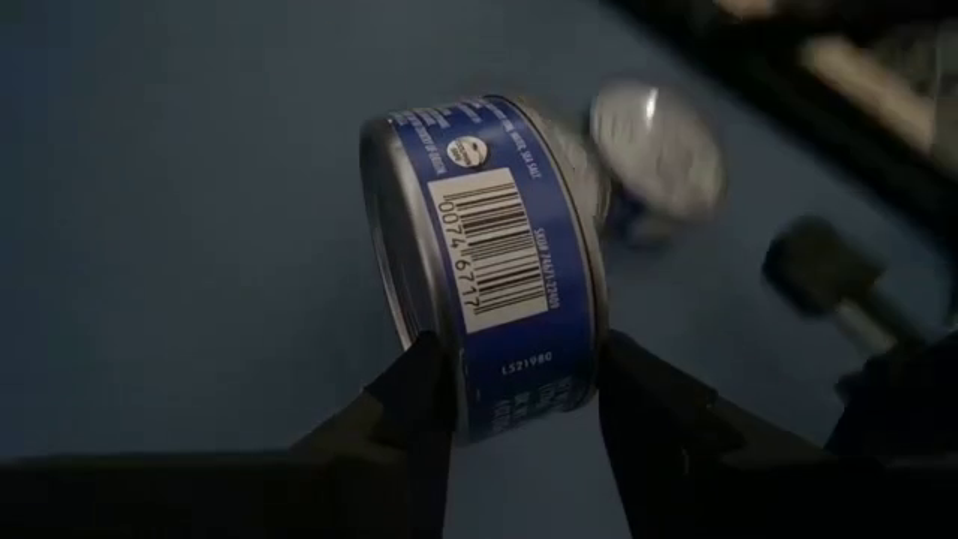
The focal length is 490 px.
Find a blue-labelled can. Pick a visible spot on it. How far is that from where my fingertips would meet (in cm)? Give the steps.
Where the fingertips would meet: pixel (527, 358), depth ≈ 11.0 cm
Blue-labelled can: pixel (484, 229), depth ≈ 9.0 cm
Ahead = object depth − fingertip depth = 9.0 − 11.0 = -2.0 cm
Right of the fingertips ≈ -1.0 cm
Down from the fingertips ≈ -2.7 cm
Distance = √(ahead² + right² + down²) = √((-2.0)² + (-1.0)² + (-2.7)²) = 3.5 cm
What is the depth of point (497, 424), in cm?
10.0
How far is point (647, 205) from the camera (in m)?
0.235
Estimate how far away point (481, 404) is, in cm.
9.4
